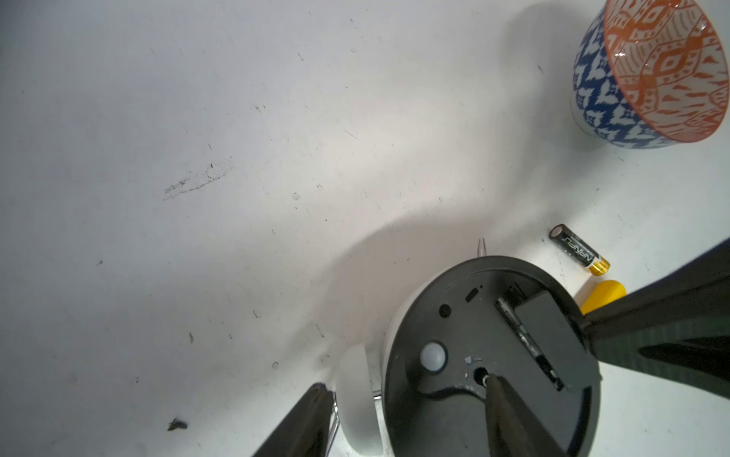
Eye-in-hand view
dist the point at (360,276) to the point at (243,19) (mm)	181
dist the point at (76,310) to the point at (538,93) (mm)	337
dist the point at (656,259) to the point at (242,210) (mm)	318
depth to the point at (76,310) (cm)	13.3
